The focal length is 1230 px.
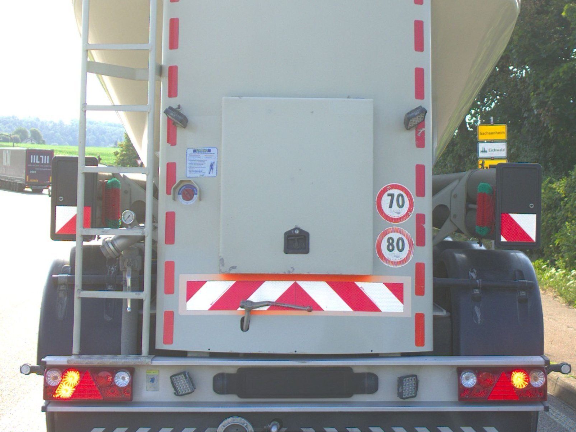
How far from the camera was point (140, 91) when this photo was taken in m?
6.65

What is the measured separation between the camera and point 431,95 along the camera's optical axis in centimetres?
605

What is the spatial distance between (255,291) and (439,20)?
1.65m

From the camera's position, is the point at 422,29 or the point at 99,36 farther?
the point at 99,36

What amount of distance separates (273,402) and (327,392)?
10.1 inches

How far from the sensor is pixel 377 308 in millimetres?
5878

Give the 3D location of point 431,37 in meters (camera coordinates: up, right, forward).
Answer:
(0.88, 0.71, 6.10)

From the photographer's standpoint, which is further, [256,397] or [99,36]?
[99,36]

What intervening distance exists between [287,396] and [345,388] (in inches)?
11.6

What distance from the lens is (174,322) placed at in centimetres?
592

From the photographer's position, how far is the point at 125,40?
623 cm

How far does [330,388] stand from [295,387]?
0.18 meters

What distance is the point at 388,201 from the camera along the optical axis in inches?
234

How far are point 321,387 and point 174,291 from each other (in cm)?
84

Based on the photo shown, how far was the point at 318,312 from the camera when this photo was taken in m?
5.82

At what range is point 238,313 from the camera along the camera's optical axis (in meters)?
5.83

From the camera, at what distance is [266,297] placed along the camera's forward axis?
19.2 feet

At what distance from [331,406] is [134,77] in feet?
7.09

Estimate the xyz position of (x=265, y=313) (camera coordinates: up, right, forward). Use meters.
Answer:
(-0.46, -0.11, 5.83)

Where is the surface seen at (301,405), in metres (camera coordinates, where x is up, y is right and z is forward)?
(-0.90, 0.06, 5.86)

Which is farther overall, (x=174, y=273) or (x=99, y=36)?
(x=99, y=36)
